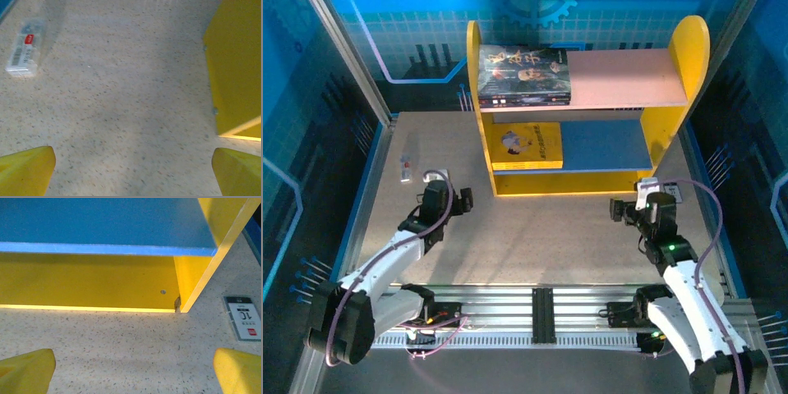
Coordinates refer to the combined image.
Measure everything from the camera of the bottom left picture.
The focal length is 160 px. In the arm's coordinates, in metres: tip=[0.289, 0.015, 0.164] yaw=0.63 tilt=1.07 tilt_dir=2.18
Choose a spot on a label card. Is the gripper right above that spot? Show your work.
Label card: pixel (244, 318)
Going straight down, the gripper lands at: (130, 387)
Gap right in the image ≈ 0.195 m
Gap up in the image ≈ 0.101 m
Image right, in the arm's axes = (cos(yaw), sin(yaw)) = (cos(0.63), sin(0.63)) = (0.808, 0.589)
Image up, in the arm's axes = (-sin(yaw), cos(yaw)) = (-0.589, 0.808)
Move = gap right × image right + gap up × image up = 0.195 × (0.808, 0.589) + 0.101 × (-0.589, 0.808) = (0.098, 0.196) m
Target = tip + move = (0.289, 0.015) + (0.098, 0.196) = (0.387, 0.211) m
Distance to move = √(0.098² + 0.196²) = 0.219 m
Lined up (within 0.02 m)? 0.219 ≥ 0.02, so no
